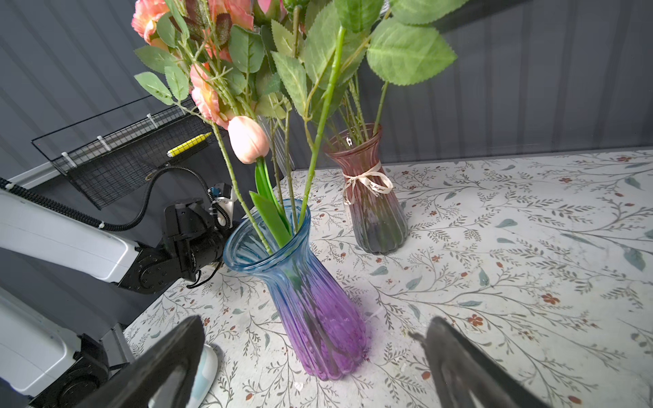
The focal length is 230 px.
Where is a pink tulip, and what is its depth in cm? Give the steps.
Pixel: (247, 138)
Endpoints: (235, 117), (258, 158)
Span in pixels = sqrt((258 - 235)**2 + (158 - 117)**2) = 47 px
Physical span ~ 4.3 cm
Depth = focal length * physical span / span in pixels = 230 * 4.3 / 47 = 21.0 cm
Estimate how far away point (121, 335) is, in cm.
56.3
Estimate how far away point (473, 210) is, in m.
0.437
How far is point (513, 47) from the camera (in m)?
0.441
